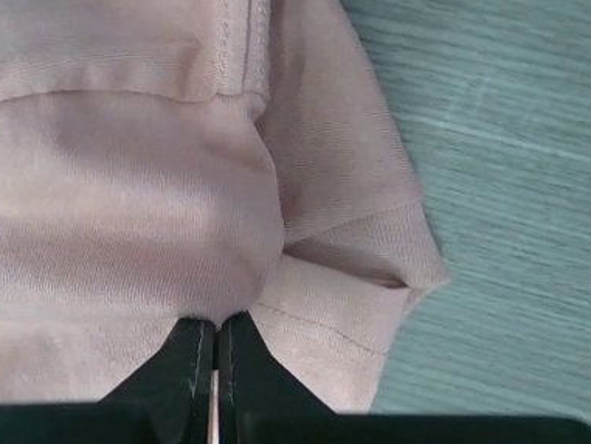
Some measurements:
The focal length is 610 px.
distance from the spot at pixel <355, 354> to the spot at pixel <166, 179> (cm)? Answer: 7.4 cm
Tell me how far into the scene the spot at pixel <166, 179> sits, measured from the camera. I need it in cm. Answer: 13.2 cm
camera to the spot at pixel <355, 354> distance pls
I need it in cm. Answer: 16.9 cm
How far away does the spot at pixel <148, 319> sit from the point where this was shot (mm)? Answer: 137 mm
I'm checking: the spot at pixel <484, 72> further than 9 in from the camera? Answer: no
